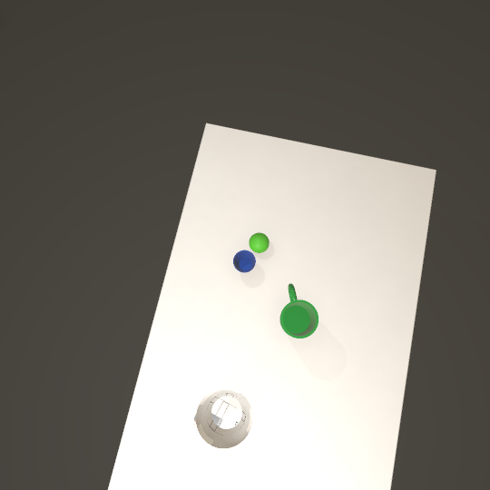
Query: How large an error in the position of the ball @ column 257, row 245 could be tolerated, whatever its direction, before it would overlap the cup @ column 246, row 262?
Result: 0.01m
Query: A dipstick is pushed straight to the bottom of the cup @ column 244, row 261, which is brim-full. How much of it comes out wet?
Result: 0.04m
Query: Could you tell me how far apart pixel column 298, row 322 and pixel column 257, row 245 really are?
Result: 0.18m
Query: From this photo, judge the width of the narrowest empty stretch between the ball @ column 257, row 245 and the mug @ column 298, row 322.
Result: 0.09m
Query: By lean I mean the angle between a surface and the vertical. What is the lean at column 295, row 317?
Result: 90°
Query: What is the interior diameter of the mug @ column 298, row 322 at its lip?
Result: 0.06m
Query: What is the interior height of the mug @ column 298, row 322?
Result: 0.09m
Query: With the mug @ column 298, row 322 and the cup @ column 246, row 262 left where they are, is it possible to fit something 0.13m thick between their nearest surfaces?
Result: No
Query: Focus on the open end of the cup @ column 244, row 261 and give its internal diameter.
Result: 0.04m
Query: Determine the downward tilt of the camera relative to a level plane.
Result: 78°
